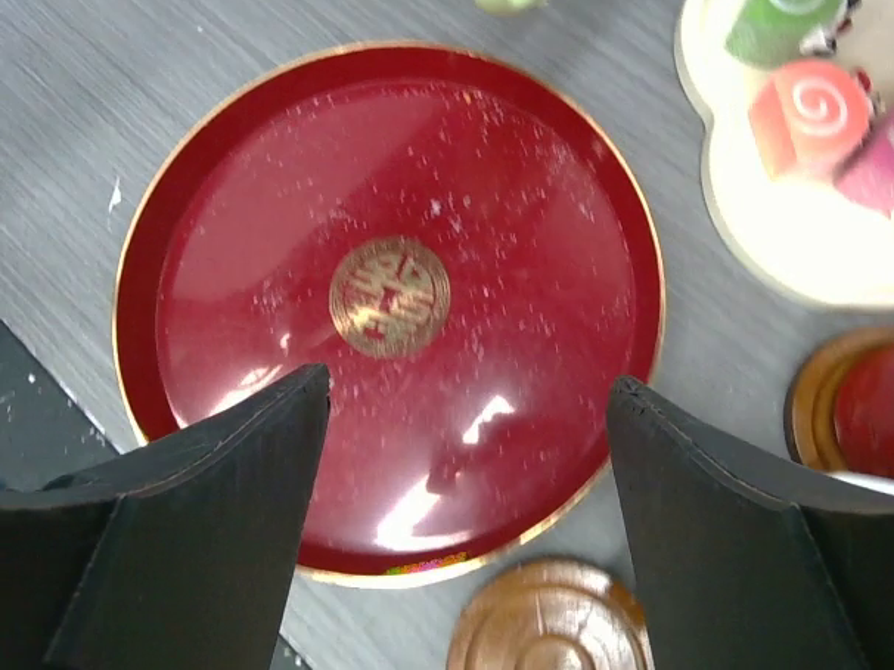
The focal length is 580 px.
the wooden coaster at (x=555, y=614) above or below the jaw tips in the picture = below
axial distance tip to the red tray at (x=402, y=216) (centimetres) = 18
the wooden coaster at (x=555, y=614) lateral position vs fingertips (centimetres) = right by 4
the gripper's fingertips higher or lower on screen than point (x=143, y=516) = higher
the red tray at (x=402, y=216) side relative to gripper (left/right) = left
